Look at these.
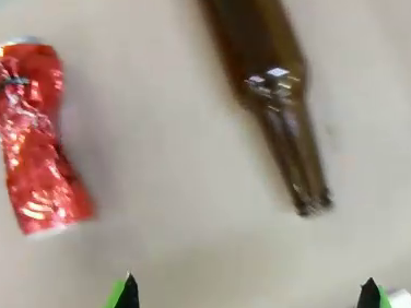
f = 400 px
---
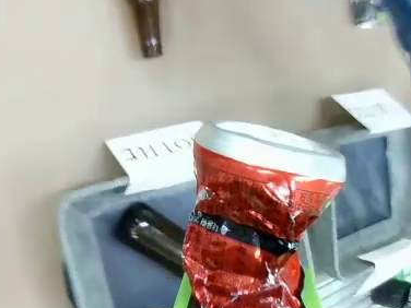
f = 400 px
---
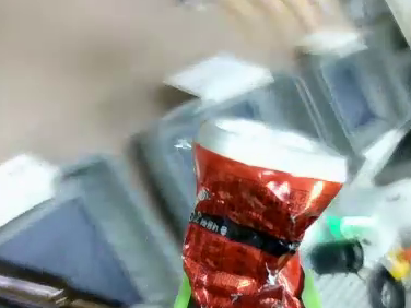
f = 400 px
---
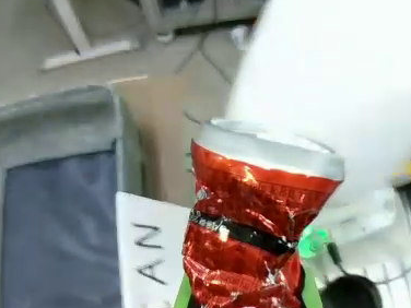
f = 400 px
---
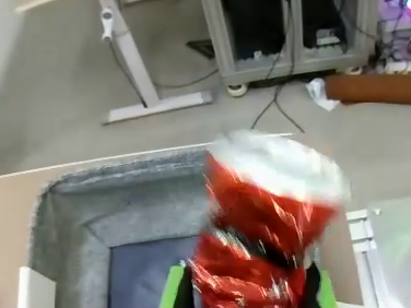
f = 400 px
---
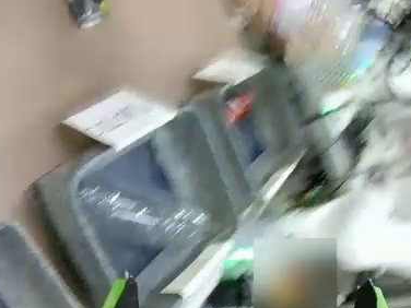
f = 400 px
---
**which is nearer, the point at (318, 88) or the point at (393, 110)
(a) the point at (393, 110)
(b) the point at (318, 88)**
(b) the point at (318, 88)

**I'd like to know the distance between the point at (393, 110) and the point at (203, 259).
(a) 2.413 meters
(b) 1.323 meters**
(a) 2.413 meters

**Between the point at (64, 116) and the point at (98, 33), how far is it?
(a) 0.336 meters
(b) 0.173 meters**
(b) 0.173 meters

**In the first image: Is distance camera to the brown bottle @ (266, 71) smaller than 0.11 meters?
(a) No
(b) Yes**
(a) No

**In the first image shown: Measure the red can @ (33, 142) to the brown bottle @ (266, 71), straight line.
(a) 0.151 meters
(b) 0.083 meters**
(a) 0.151 meters

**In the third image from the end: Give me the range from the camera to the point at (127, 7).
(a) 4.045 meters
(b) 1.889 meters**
(b) 1.889 meters

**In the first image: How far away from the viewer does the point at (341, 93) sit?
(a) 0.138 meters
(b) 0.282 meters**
(b) 0.282 meters

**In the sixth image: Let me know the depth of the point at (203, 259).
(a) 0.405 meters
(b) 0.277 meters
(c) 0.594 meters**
(c) 0.594 meters

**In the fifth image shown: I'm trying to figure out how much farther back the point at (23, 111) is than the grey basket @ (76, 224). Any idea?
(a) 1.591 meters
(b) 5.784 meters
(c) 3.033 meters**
(a) 1.591 meters

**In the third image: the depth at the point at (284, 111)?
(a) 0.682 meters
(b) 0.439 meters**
(a) 0.682 meters

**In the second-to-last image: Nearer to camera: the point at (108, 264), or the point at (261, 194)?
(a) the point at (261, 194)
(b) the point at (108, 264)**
(a) the point at (261, 194)

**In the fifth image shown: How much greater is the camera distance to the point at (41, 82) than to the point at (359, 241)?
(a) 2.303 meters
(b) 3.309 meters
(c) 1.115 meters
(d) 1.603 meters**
(d) 1.603 meters

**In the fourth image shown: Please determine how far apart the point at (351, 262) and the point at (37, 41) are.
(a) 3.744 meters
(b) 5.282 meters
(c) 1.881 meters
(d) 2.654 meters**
(c) 1.881 meters

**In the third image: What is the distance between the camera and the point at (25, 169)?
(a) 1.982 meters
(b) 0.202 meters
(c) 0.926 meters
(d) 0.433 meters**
(d) 0.433 meters

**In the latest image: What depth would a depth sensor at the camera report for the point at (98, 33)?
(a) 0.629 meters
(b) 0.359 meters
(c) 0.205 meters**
(a) 0.629 meters

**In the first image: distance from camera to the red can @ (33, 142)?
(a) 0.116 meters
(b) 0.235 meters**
(b) 0.235 meters

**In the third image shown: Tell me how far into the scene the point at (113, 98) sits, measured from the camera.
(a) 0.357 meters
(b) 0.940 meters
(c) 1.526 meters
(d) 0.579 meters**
(d) 0.579 meters

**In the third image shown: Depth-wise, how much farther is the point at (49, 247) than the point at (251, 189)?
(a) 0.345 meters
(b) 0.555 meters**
(a) 0.345 meters

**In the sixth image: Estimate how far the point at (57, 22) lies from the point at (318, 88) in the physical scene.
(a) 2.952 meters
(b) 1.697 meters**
(b) 1.697 meters

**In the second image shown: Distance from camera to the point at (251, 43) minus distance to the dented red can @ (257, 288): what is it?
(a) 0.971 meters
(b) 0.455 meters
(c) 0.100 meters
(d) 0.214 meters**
(b) 0.455 meters

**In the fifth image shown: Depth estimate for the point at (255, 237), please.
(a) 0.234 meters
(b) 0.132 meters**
(b) 0.132 meters

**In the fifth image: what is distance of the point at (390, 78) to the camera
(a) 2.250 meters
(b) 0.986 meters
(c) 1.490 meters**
(c) 1.490 meters

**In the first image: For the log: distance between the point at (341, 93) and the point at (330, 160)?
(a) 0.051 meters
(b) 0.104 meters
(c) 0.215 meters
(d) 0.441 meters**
(a) 0.051 meters

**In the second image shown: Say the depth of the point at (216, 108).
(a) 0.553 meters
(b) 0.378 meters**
(a) 0.553 meters

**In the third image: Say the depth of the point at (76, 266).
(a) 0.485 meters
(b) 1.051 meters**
(a) 0.485 meters

